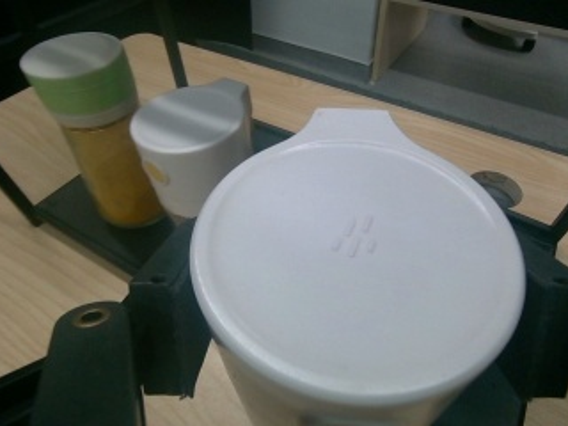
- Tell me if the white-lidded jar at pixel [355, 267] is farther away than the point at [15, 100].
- no
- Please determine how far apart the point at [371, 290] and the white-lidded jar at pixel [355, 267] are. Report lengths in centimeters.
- approx. 0.5 cm
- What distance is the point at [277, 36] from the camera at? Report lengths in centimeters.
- approx. 185.5 cm
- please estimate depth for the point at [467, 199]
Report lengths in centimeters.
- approx. 7.7 cm
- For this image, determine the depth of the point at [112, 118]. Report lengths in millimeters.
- approx. 267 mm
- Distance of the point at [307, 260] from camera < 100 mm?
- yes
